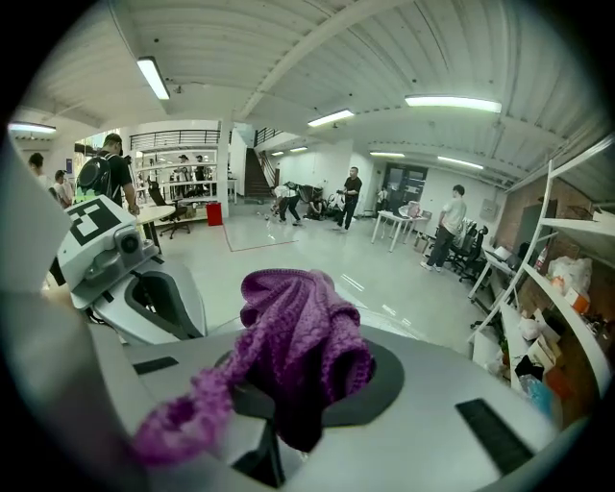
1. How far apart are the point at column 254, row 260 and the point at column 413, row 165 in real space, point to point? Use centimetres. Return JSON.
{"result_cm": 662.4}
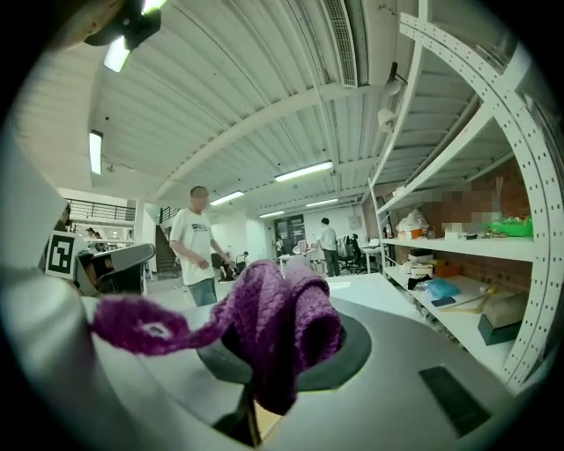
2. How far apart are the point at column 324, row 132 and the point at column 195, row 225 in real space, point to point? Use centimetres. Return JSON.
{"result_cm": 243.2}
